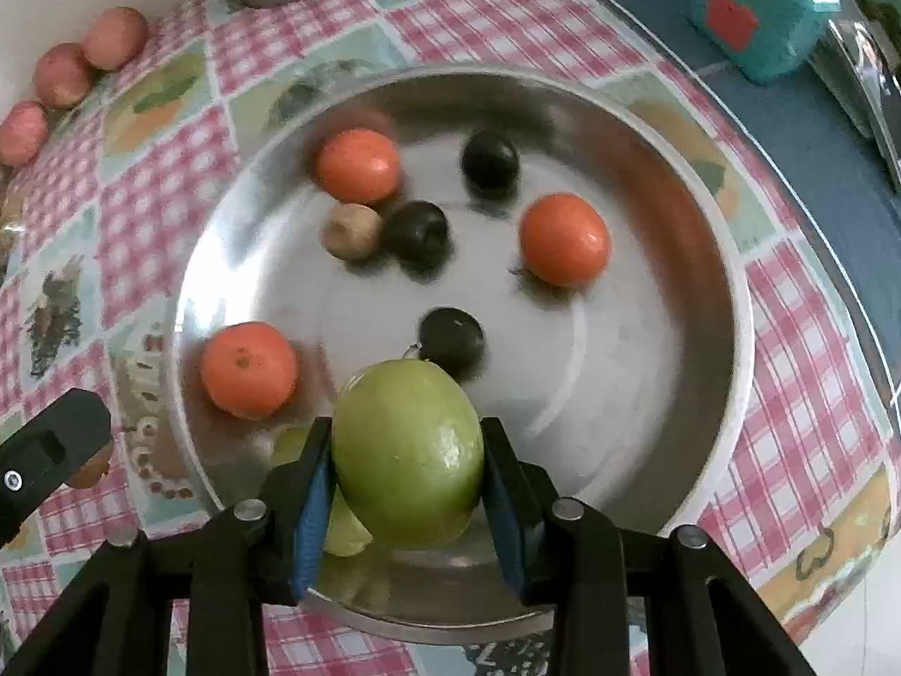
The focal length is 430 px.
The green apple at (x=408, y=454) has a width of 1.4 inches.
Measured in 3D, the distance from the steel bowl at (x=733, y=286) to the green apple at (x=408, y=454) is 5.0 inches.
Along the camera's viewing axis, the steel bowl at (x=733, y=286) is 4.7 inches out.
